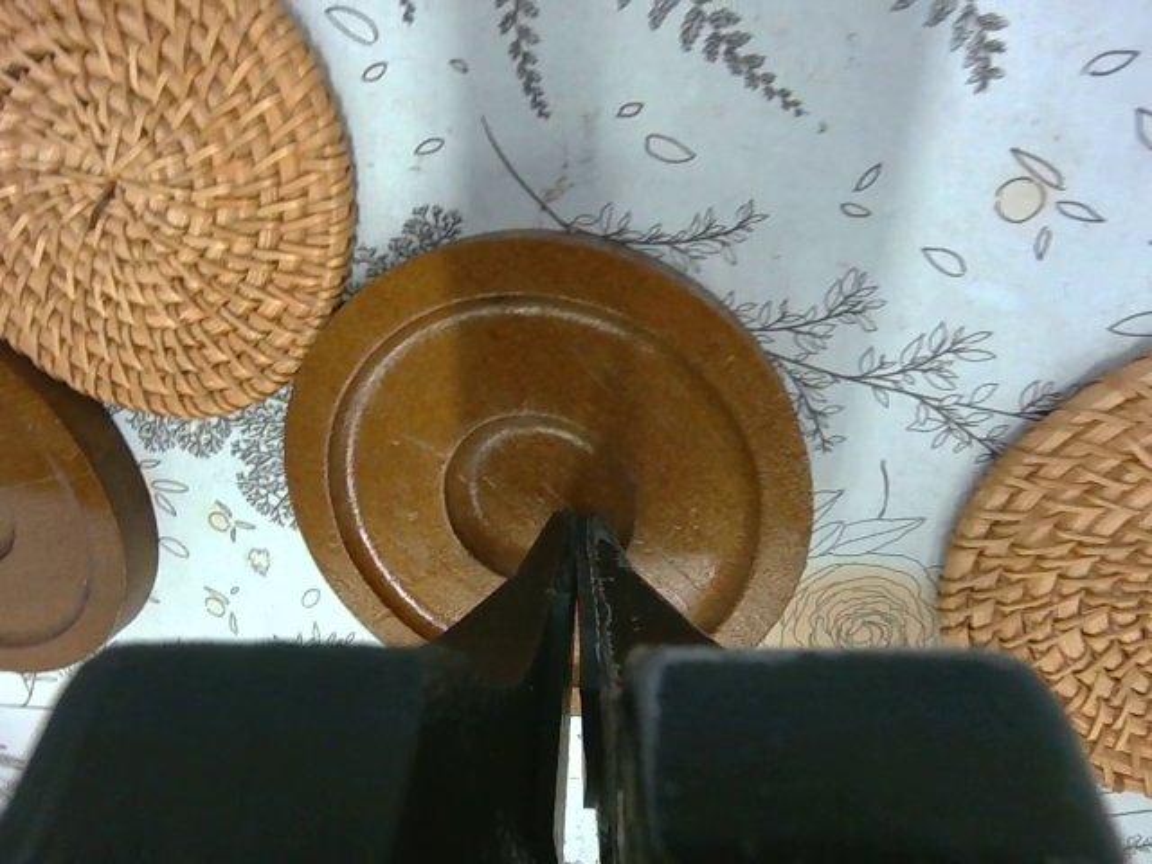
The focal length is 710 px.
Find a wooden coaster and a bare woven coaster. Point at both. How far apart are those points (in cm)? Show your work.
Wooden coaster: pixel (522, 377), depth: about 13.6 cm
Bare woven coaster: pixel (177, 215), depth: about 13.7 cm
Difference in the image plane: about 7.5 cm
Depth difference = 13.7 - 13.6 = 0.1 cm
Straight-line distance = sqrt(difference in the image plane^2 + depth difference^2) = sqrt(7.5^2 + 0.1^2) = 7.5 cm
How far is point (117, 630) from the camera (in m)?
0.189
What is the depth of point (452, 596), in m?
0.159
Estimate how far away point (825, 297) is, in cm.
12.7
